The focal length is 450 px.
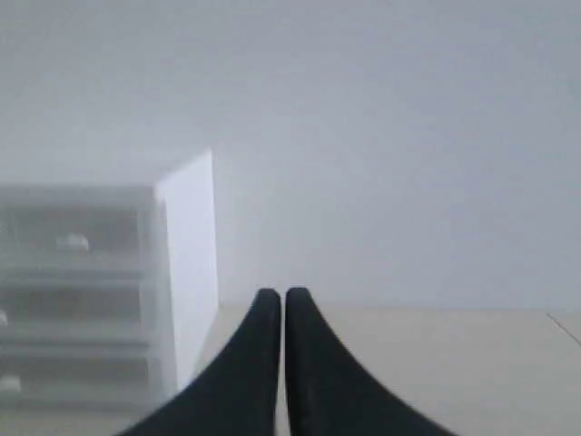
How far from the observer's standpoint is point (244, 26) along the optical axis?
0.616 meters

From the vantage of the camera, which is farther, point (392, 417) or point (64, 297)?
point (64, 297)

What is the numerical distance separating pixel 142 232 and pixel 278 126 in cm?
27.9

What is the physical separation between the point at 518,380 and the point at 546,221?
25.1 cm

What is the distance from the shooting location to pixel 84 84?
645 millimetres

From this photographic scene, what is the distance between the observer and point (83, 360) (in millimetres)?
482

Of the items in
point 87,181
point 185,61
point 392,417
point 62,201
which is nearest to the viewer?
point 392,417

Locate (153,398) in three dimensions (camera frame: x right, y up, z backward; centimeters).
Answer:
(-14.6, -21.4, -48.6)

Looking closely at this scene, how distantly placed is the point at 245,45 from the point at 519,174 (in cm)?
43.2

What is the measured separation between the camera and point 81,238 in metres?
0.452

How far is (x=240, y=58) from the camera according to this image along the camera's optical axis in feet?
2.056

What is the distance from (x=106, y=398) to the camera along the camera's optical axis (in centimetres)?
49.1

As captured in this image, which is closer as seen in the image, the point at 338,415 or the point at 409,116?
the point at 338,415

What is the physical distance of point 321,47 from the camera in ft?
2.028

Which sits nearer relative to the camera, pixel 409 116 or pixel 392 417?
pixel 392 417

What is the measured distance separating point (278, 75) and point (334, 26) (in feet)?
0.328

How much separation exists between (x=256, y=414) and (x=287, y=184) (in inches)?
23.92

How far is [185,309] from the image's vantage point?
20.57 inches

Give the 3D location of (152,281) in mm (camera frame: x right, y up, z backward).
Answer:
(-139, -83, -459)

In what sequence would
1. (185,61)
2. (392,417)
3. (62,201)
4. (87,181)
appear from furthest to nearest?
(185,61) > (87,181) > (62,201) > (392,417)

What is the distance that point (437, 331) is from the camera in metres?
0.645

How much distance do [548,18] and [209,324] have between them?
2.052 ft

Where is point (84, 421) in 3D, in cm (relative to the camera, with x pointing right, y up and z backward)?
(-21.5, -23.3, -47.4)
